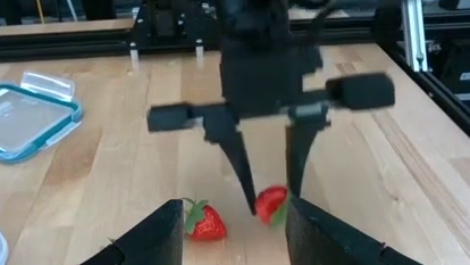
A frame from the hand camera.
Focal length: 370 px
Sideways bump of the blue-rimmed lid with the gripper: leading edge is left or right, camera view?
left

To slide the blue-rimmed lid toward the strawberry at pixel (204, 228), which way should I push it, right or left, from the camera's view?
right

